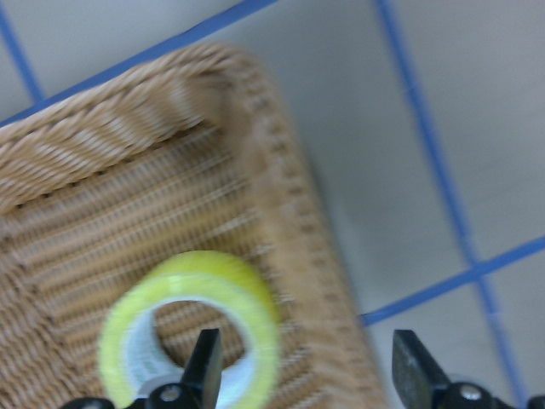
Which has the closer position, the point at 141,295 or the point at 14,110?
the point at 141,295

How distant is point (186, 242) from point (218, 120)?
0.292 ft

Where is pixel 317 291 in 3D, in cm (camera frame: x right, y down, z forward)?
(2.5, 5.1, 23.6)

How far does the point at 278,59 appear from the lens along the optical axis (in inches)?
10.78

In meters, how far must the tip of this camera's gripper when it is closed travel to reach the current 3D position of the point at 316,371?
0.140

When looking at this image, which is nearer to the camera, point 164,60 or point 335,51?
point 164,60

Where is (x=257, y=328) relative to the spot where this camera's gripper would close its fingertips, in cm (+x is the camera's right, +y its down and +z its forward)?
(-2.3, 1.6, 7.8)

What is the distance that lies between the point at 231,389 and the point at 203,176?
5.50 inches

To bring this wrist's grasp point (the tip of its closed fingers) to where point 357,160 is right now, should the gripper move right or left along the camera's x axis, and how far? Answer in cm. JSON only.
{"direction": "right", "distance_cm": 4.7}

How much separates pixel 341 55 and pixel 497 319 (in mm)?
230

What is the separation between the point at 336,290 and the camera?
0.237m

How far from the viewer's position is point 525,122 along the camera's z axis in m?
0.279

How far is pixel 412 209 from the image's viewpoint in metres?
0.290

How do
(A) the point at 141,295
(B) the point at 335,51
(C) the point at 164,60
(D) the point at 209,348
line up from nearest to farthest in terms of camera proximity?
(D) the point at 209,348
(C) the point at 164,60
(A) the point at 141,295
(B) the point at 335,51

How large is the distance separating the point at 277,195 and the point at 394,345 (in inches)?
4.25

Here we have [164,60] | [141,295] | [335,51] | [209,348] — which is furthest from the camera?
[335,51]

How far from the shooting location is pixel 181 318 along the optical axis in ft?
0.944

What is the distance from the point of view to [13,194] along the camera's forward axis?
26.0 cm

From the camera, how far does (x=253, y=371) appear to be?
0.244 m

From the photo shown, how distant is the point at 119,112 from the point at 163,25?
0.098 meters

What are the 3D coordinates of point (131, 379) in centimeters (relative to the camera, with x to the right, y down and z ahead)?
(-9.2, 11.2, 25.4)

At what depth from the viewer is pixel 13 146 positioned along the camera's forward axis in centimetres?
20.2

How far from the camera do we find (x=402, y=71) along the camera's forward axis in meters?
0.275

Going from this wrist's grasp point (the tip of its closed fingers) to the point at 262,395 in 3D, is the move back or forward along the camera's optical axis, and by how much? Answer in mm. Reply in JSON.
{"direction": "forward", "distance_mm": 85}

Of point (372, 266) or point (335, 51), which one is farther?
point (372, 266)

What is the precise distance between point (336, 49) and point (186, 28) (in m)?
0.104

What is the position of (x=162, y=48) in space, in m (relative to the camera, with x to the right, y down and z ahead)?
(-0.078, -0.109, 0.274)
